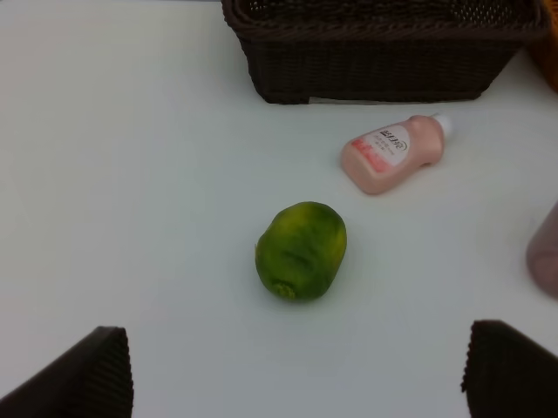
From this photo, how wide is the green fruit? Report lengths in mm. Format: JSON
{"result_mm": 57}
